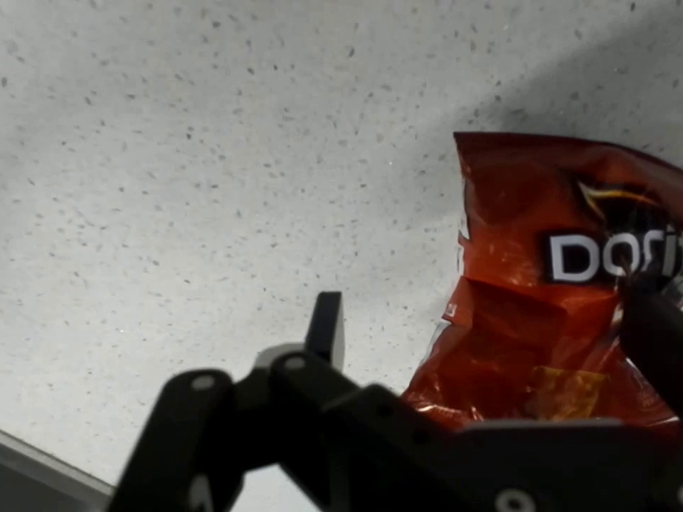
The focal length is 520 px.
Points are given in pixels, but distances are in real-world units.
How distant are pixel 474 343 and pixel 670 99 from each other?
116 millimetres

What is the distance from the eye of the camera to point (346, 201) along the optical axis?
0.730 feet

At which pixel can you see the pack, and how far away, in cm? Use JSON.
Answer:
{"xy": [516, 249], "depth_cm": 18.7}

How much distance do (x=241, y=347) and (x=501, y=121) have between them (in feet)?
0.603

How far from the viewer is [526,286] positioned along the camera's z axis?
193mm

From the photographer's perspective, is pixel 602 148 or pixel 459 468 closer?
pixel 459 468

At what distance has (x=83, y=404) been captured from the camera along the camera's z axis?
34.0 cm

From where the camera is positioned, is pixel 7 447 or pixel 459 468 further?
pixel 7 447

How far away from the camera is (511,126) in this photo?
7.62 inches

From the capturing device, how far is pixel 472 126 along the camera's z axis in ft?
0.640

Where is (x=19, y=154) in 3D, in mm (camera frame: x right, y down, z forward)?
(-129, -41, 220)

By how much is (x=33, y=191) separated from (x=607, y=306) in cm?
23.7

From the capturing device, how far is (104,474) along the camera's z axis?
40.1cm

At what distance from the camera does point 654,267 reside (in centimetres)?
17.4

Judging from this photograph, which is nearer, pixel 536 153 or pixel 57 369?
pixel 536 153

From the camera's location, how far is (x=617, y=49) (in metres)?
0.172

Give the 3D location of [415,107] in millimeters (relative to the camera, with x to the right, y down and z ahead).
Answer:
(28, -56, 192)

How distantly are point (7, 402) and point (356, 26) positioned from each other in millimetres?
319
